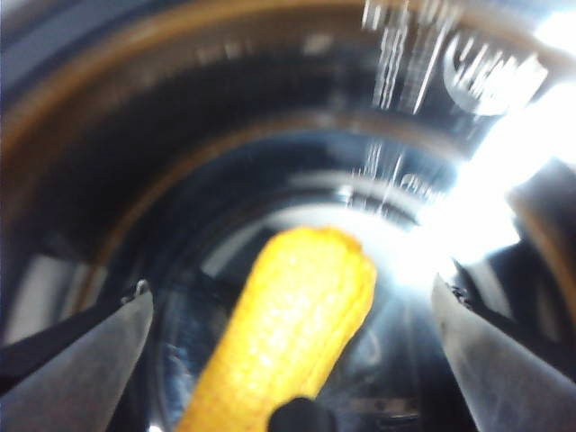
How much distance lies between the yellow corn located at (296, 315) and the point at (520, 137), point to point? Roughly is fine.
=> around 0.09 m
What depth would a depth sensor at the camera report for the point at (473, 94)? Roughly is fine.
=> around 0.13 m
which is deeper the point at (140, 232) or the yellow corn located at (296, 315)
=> the point at (140, 232)
